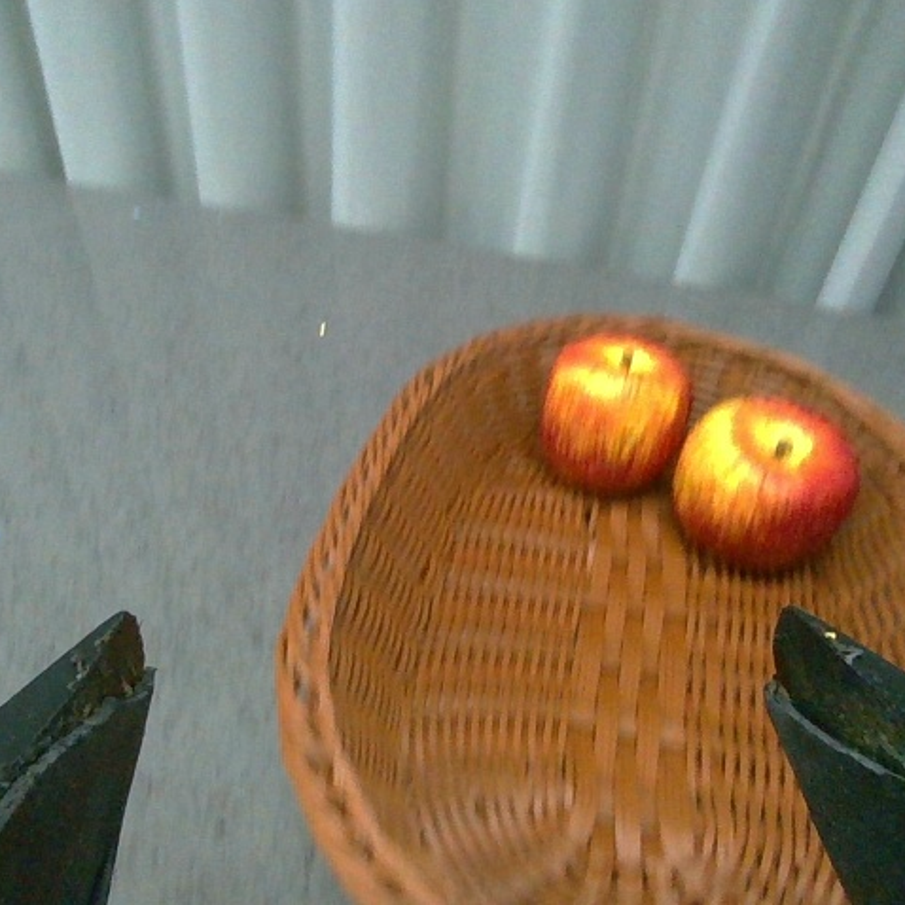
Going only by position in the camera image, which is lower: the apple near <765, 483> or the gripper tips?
the gripper tips

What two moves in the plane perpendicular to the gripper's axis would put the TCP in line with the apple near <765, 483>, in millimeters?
143 mm right and 85 mm down

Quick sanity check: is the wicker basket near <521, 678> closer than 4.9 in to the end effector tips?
no

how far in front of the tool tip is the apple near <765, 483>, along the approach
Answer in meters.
0.172 m

